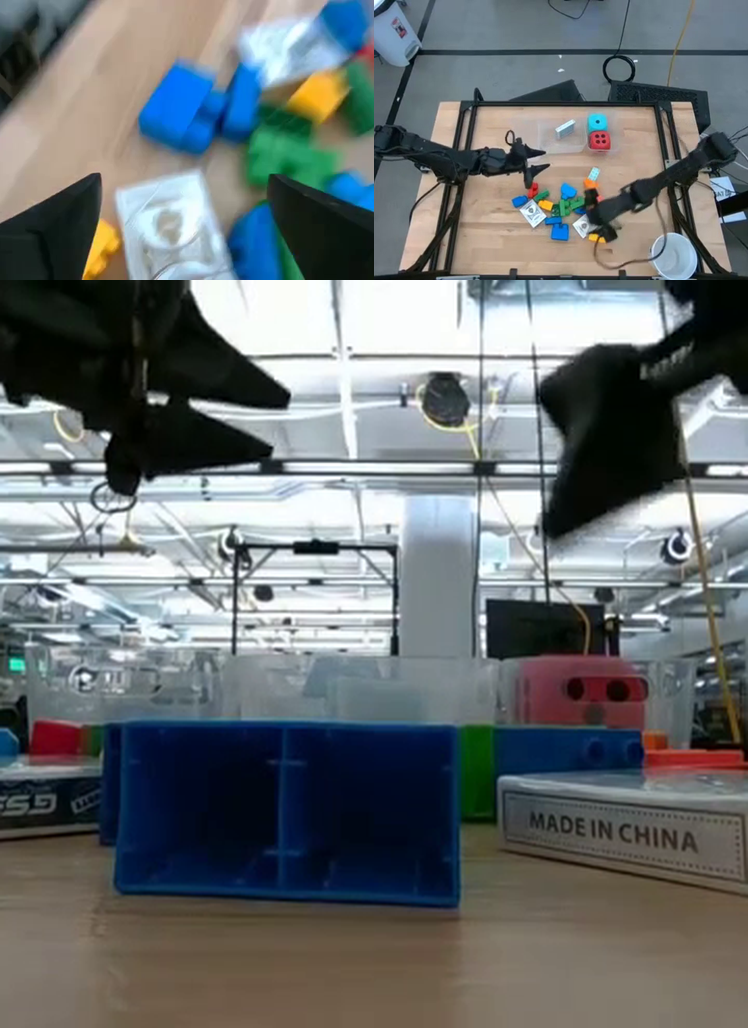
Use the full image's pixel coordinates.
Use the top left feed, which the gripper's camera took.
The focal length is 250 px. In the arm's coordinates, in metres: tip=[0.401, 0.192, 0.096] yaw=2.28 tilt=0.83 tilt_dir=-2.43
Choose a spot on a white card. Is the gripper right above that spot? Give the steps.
White card: at (174, 221)
Spot straight below the gripper: (178, 217)
Error right in the picture ≈ -0.003 m
Error up in the picture ≈ -0.003 m
Picture right, in the arm's axes = (cos(yaw), sin(yaw)) = (cos(2.28), sin(2.28)) = (-0.651, 0.759)
Picture up, in the arm's axes = (-sin(yaw), cos(yaw)) = (-0.759, -0.651)
Move = error right × picture right + error up × picture up = -0.003 × (-0.651, 0.759) + (-0.003) × (-0.759, -0.651) = (0.004, 0.000) m
New position = tip + move = (0.401, 0.192) + (0.004, 0.000) = (0.405, 0.192) m
Distance to move = √(0.004² + 0.000²) = 0.004 m
Lined up (within 0.02 m)? 0.004 < 0.02, so yes
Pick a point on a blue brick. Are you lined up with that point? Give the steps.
Blue brick: at (181, 105)
Spot straight below the gripper: (178, 217)
Error right in the picture ≈ 0.002 m
Error up in the picture ≈ 0.080 m
Picture right, in the arm's axes = (cos(yaw), sin(yaw)) = (cos(2.28), sin(2.28)) = (-0.651, 0.759)
Picture up, in the arm's axes = (-sin(yaw), cos(yaw)) = (-0.759, -0.651)
Move = error right × picture right + error up × picture up = 0.002 × (-0.651, 0.759) + 0.080 × (-0.759, -0.651) = (-0.062, -0.051) m
New position = tip + move = (0.401, 0.192) + (-0.062, -0.051) = (0.339, 0.141) m
Distance to move = √((-0.062)² + (-0.051)²) = 0.080 m
Lined up (within 0.02 m)? 0.080 ≥ 0.02, so no
